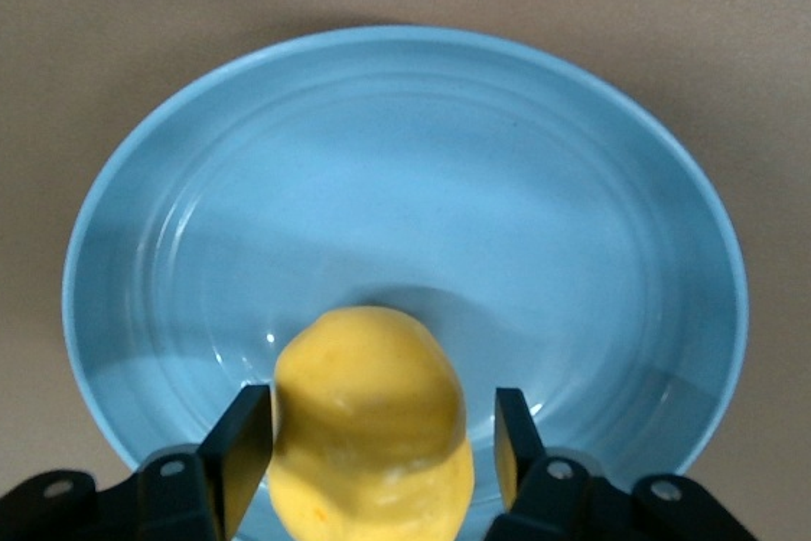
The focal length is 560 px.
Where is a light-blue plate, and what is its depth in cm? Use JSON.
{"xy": [453, 178], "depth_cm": 16.0}
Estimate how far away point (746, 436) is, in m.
0.20
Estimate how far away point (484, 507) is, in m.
0.20
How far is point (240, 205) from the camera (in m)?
0.16
